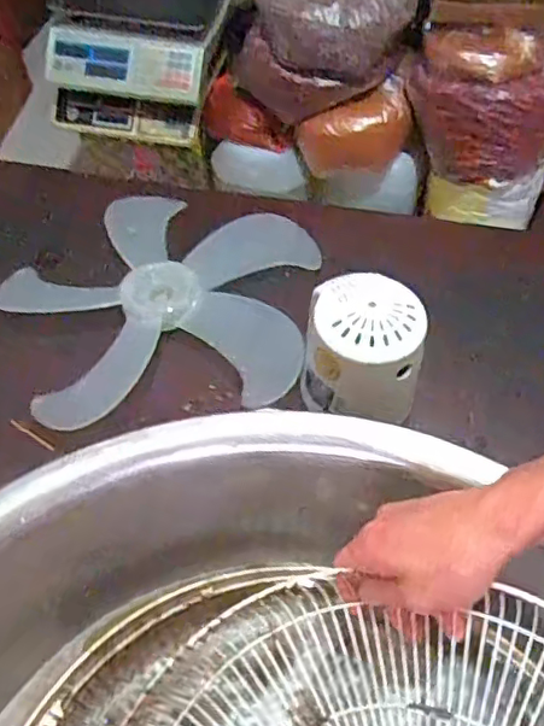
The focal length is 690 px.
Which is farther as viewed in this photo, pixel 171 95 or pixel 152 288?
pixel 171 95

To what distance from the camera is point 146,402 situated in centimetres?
71.2

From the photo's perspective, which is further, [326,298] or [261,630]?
[326,298]

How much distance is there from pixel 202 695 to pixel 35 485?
20.3cm

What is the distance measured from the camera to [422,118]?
1.294 metres

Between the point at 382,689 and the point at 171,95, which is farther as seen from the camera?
the point at 171,95

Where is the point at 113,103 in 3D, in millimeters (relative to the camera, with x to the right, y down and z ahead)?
(-320, -526, 1391)

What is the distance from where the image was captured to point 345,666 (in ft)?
1.627

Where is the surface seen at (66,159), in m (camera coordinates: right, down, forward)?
(-0.468, -0.464, 1.567)

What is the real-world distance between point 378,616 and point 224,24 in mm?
1103

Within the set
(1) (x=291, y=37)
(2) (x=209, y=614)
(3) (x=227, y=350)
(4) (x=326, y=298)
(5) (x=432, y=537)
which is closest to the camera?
(5) (x=432, y=537)

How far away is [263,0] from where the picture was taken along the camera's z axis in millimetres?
1312

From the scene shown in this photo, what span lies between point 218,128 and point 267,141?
10.1 centimetres

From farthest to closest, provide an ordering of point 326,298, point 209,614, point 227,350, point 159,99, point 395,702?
point 159,99
point 227,350
point 326,298
point 209,614
point 395,702

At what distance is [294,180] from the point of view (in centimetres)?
146.1

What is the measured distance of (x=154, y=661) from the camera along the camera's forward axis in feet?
1.802

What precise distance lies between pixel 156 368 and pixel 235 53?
80.0 centimetres

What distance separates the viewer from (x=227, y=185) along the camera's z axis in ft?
4.919

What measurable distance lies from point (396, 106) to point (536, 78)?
0.245 m

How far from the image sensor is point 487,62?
1185 mm

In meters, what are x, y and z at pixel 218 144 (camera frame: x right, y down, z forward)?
(-0.109, -0.450, 1.415)

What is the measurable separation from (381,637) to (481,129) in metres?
1.010

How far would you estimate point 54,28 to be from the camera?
1.325 meters
